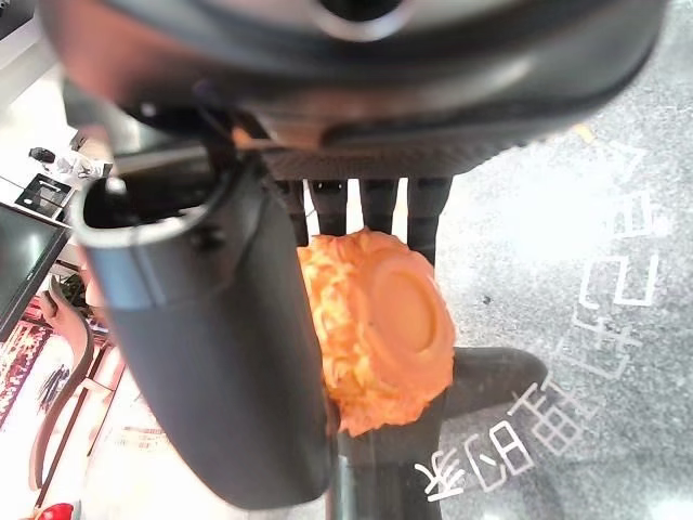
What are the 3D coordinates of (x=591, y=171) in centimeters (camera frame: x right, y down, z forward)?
(11.8, -4.7, 15.5)

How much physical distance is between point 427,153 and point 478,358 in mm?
133

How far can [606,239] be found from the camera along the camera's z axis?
137 millimetres

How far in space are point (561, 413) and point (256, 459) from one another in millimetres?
121

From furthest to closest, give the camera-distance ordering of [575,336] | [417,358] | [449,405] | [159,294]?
[449,405] → [575,336] → [417,358] → [159,294]

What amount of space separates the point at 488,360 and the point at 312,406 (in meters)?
0.116

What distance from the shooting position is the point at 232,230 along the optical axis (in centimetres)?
4.8

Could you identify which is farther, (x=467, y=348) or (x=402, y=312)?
(x=467, y=348)

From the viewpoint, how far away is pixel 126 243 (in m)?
0.043

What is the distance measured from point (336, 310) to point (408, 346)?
26 mm

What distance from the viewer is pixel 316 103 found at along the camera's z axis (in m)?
0.046

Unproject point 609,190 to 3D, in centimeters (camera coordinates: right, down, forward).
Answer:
(11.8, -3.5, 14.4)

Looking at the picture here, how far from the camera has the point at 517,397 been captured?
0.464 feet

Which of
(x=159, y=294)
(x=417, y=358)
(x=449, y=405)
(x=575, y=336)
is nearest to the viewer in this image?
(x=159, y=294)

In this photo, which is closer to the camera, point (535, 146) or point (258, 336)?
point (258, 336)

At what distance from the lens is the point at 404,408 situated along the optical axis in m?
0.097

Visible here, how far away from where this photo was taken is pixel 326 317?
101 mm

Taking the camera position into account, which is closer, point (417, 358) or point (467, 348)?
point (417, 358)

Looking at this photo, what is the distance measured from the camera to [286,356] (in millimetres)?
63

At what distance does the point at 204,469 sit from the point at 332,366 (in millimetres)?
42

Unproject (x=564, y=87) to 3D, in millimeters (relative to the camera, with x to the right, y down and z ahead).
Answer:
(32, -27, 47)

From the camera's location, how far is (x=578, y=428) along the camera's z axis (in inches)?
4.75
